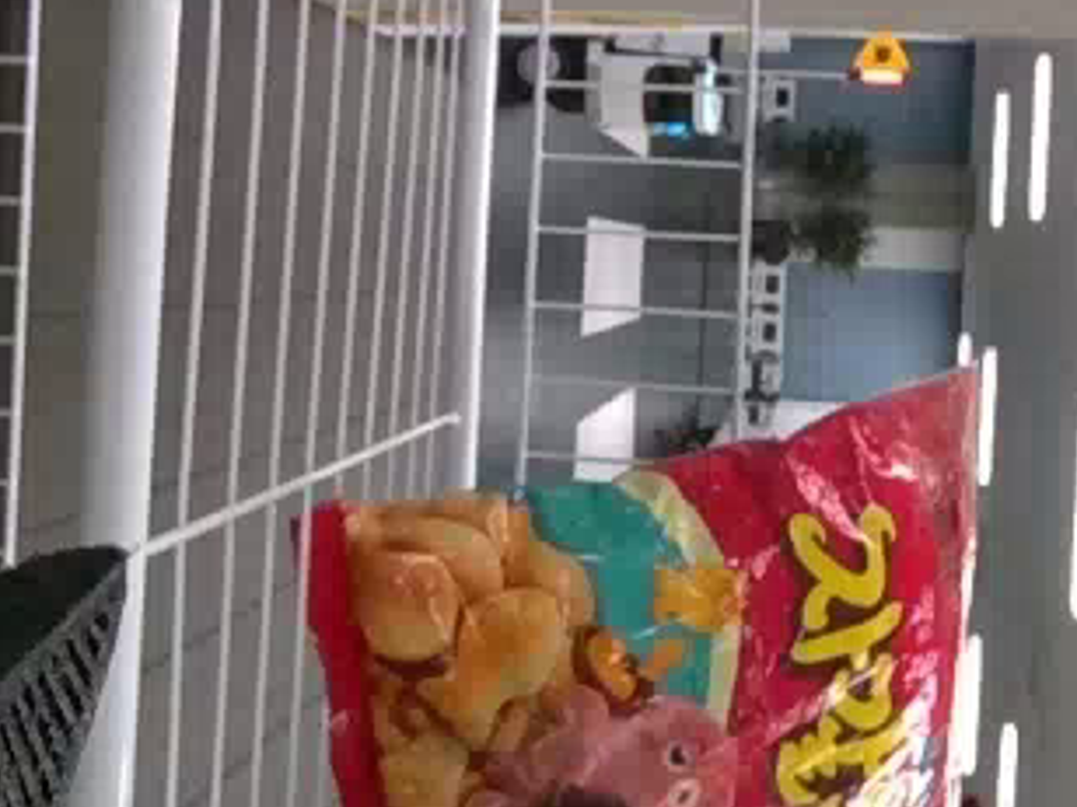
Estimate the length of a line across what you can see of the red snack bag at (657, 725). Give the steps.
True span ≈ 19.6 cm
Opposite edges: (339, 793), (955, 663)
Span in pixels = sqrt((955 - 339)^2 + (793 - 663)^2) = 630 px
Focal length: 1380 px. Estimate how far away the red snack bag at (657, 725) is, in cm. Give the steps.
Depth = focal length * true span / span in pixels = 1380 * 19.6 / 630 = 42.9 cm
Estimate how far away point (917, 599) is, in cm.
43.3
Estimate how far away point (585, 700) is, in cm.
38.4
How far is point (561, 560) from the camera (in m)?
0.382
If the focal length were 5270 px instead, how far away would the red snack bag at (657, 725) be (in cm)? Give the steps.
Depth = focal length * true span / span in pixels = 5270 * 19.6 / 630 = 164.0 cm
